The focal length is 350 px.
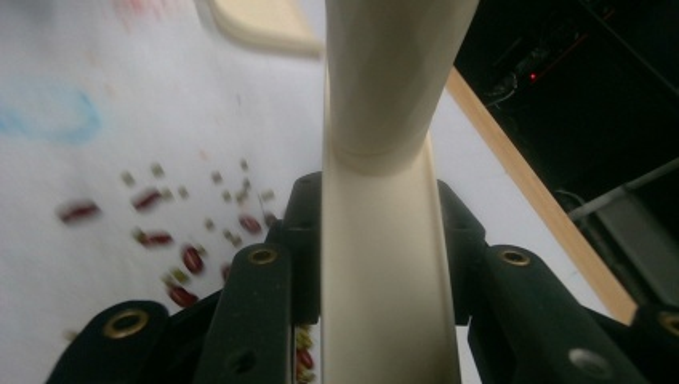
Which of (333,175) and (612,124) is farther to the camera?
(612,124)

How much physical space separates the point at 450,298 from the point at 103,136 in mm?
213

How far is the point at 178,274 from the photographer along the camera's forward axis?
0.18 metres

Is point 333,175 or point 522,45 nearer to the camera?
point 333,175

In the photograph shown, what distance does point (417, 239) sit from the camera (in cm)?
7.9

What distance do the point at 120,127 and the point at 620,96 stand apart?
172.1 centimetres

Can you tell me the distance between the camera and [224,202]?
21.2cm

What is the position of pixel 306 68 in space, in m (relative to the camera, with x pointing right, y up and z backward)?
(-0.030, 0.116, -0.326)

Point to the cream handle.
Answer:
(385,120)

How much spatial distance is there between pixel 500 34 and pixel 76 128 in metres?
1.58

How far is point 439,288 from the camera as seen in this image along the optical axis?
0.239 feet

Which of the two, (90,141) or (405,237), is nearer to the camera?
(405,237)

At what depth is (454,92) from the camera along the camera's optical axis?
45.4 cm

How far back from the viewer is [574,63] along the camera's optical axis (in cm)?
154.3

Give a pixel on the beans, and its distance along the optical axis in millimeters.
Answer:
(184, 256), 184 millimeters

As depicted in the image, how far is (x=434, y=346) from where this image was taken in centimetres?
6.7

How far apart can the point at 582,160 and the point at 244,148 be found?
5.396 ft

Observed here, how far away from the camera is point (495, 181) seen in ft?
1.19

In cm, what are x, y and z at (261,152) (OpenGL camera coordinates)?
(-5.4, 2.8, -24.6)
